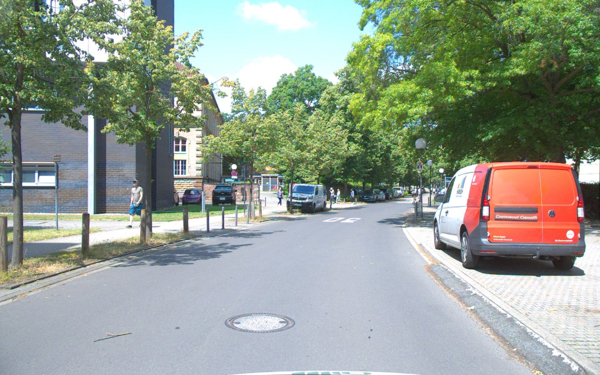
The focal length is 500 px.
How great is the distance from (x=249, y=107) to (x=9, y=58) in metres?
15.0

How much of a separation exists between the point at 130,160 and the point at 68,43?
1953cm

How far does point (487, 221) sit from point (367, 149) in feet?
163

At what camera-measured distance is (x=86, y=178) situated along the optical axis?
27081 mm

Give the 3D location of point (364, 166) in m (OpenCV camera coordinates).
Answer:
(7.53, -2.14, 64.20)

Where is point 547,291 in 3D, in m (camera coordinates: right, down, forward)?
(3.27, 1.37, 6.80)

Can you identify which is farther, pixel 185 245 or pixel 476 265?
pixel 185 245

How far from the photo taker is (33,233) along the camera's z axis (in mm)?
15903

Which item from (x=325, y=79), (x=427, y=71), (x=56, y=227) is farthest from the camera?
(x=325, y=79)

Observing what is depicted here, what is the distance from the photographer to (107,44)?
8.45 metres

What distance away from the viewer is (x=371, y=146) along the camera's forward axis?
5849 centimetres

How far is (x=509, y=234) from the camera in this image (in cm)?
773

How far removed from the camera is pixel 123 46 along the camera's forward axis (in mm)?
8662

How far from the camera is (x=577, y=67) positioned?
19262mm

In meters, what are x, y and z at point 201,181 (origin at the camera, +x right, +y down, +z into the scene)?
(-11.23, -0.36, 54.76)

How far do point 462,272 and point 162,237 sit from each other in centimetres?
958

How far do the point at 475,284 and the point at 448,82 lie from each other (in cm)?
1197

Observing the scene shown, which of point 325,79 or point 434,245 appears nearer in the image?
point 434,245

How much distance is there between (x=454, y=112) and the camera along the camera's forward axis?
21474 millimetres

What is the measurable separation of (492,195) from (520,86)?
14348 mm

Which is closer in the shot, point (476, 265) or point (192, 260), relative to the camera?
point (476, 265)

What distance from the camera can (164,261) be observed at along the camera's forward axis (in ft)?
34.2

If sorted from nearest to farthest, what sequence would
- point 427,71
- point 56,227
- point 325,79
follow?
point 427,71 → point 56,227 → point 325,79
